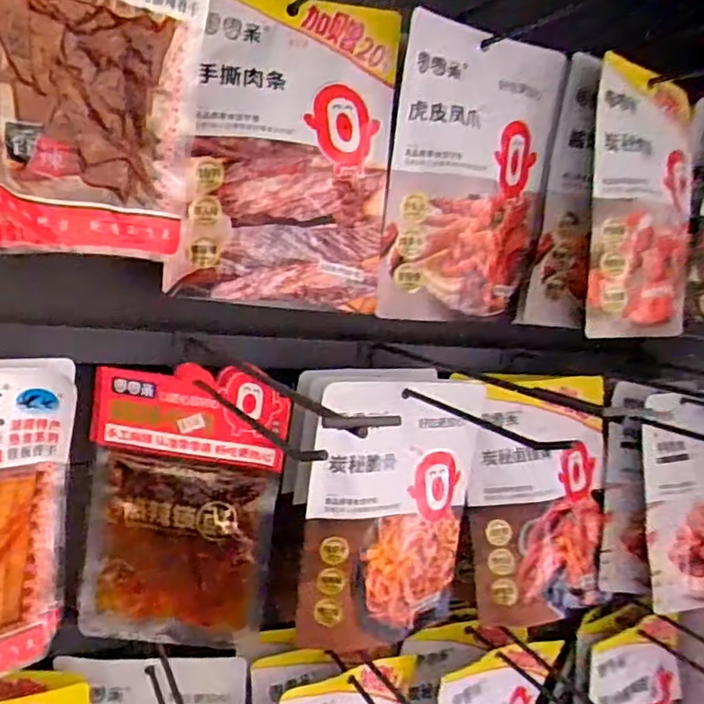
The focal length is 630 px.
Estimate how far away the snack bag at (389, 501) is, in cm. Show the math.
Opposite edges: (406, 381), (366, 651)
Physical size: about 25.2 cm
Size in pixels = sqrt((406 - 366)^2 + (651 - 381)^2) = 273 px
Depth = focal length * physical size / size in pixels = 630 * 25.2 / 273 = 58.2 cm
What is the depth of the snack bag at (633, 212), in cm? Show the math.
Opposite edges: (643, 67), (629, 338)
Physical size: about 25.2 cm
Size in pixels = sqrt((643 - 629)^2 + (338 - 67)^2) = 271 px
Depth = focal length * physical size / size in pixels = 630 * 25.2 / 271 = 58.6 cm
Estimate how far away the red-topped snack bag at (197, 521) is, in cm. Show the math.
Opposite edges: (187, 363), (187, 644)
Physical size: about 24.1 cm
Size in pixels = 644 - 363 = 281 px
Depth = focal length * physical size / size in pixels = 630 * 24.1 / 281 = 54.0 cm
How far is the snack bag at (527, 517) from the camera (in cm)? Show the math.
Opposite edges: (535, 376), (531, 627)
Physical size: about 26.4 cm
Size in pixels = sqrt((535 - 531)^2 + (627 - 376)^2) = 251 px
Depth = focal length * physical size / size in pixels = 630 * 26.4 / 251 = 66.3 cm
